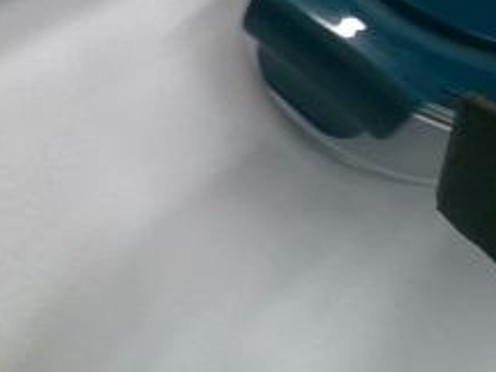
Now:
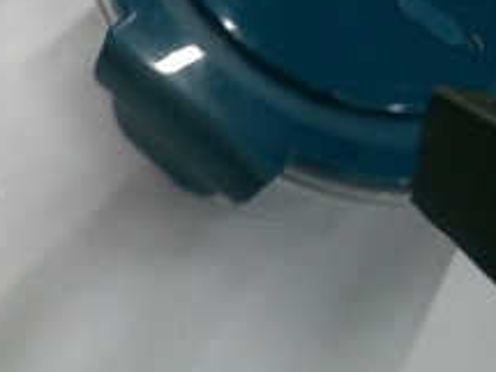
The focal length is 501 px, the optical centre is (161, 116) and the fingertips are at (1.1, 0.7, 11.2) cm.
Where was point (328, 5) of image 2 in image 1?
out of view
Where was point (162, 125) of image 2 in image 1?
[307, 66]
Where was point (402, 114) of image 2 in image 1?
out of view
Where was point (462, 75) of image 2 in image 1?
out of view
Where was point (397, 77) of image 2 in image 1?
out of view
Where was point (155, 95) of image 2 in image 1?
[302, 36]
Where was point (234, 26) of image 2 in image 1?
out of view
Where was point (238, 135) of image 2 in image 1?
[384, 66]
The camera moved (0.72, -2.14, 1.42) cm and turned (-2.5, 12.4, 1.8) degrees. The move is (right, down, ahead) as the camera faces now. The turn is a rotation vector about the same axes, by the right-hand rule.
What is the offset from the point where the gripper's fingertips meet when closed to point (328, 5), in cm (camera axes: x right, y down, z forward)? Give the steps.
Match in image 1: out of view, so can't triangulate
Estimated depth ≈ 13.4 cm
Right of the camera = (x − centre x) × depth / focal length = (328 − 161) × 13.4 / 501 = 4.5 cm
Down from the camera = (y − centre y) × depth / focal length = (5 − 116) × 13.4 / 501 = -3.0 cm
From the fingertips = (right, down, depth) − fingertips = (4.5, -3.0, 13.4) − (1.1, 0.7, 11.2) = (3.4, -3.7, 2.2) cm
Would closing now pinch that exact spot? no
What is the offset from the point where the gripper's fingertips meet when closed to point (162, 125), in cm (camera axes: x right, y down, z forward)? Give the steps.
Match in image 1: (307, 66)
Lens distortion: small
Without the rotation = (307, 66) rotated by (2.5, -12.4, -1.8) degrees = (193, 43)
Shift in y = 43 − 125 = -82 px
Pixels from centre = 43 − 116 = -73 px
Depth = (focal length × move down − pixels from centre × move ahead) / shift = (501 × (-2.14) − (-73) × 1.42) / (-82) = (-1072.14 − (-103.66)) / (-82) = -968.48 / (-82) = 11.8 cm
Right of the camera = (x − centre x) × depth / focal length = (162 − 161) × 11.8 / 501 = 0.0 cm
Down from the camera = (y − centre y) × depth / focal length = (125 − 116) × 11.8 / 501 = 0.2 cm
From the fingertips = (right, down, depth) − fingertips = (0.0, 0.2, 11.8) − (1.1, 0.7, 11.2) = (-1.1, -0.5, 0.6) cm
Would closing now pinch that exact spot? maybe
